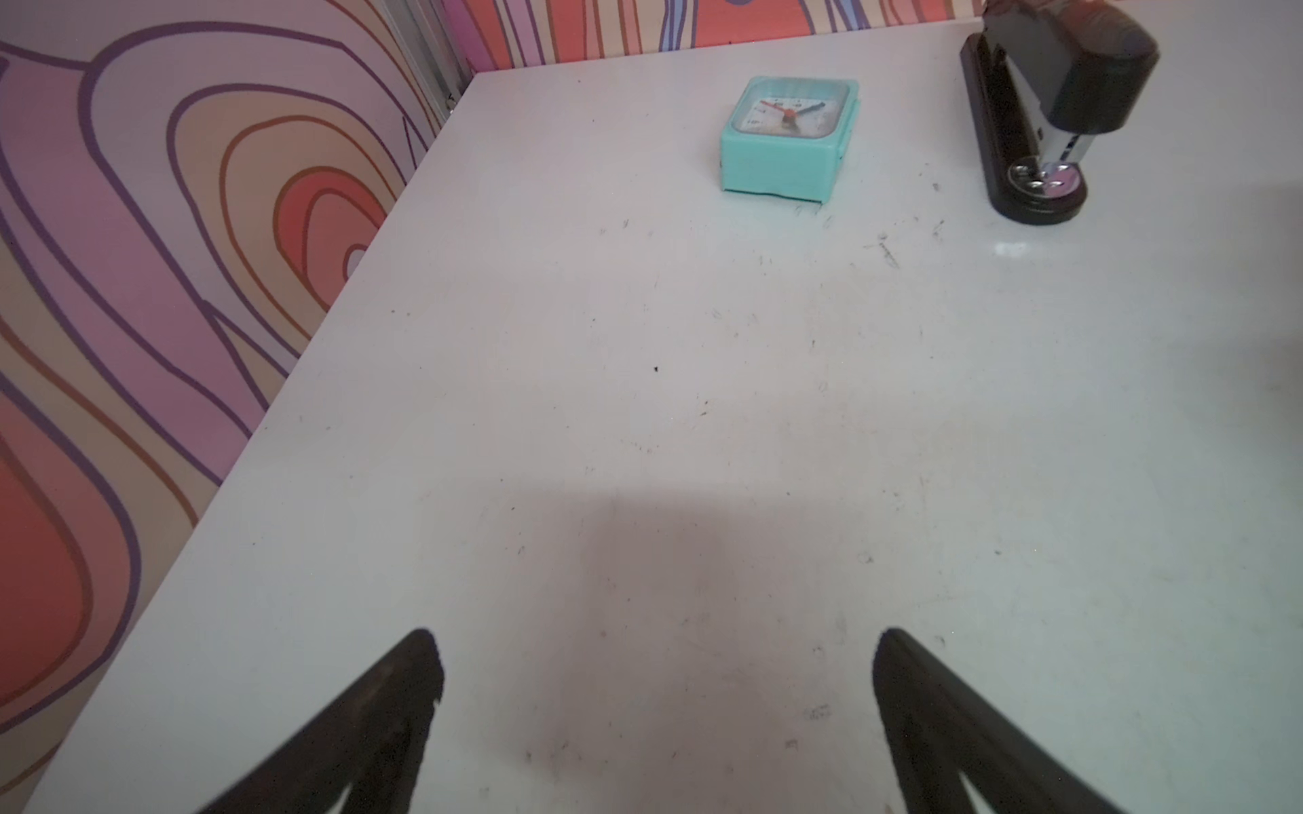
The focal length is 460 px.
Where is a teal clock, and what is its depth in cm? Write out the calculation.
Pixel: (784, 137)
Endpoints: (725, 126), (847, 143)
Size in the image = sqrt((847 - 725)**2 + (143 - 126)**2) = 123 px
True size ~ 6.1 cm
Depth = focal length * true size / size in the image = 460 * 6.1 / 123 = 22.8 cm
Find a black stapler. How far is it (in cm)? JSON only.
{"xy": [1061, 60], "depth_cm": 18.2}
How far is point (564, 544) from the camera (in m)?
0.176
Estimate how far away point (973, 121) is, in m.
0.252
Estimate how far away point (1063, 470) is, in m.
0.158
